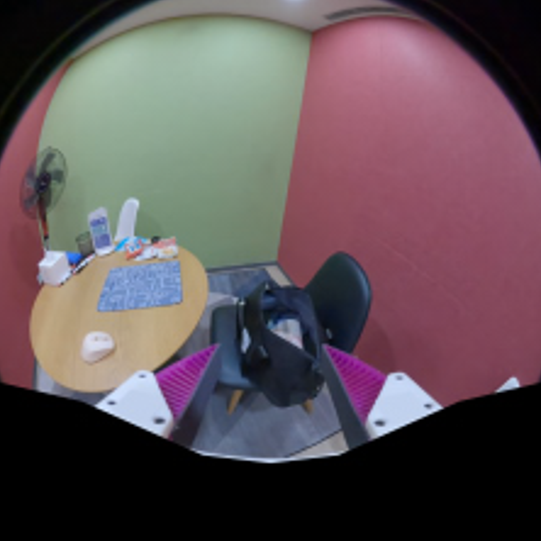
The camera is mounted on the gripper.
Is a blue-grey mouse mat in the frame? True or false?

True

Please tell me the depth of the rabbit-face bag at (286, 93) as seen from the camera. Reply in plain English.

No rabbit-face bag in view, so I can't say.

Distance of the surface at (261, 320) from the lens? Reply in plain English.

Looks like 58.2 cm.

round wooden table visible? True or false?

True

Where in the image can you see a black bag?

(281, 344)

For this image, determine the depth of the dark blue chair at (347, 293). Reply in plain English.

Roughly 75.4 cm from the viewpoint.

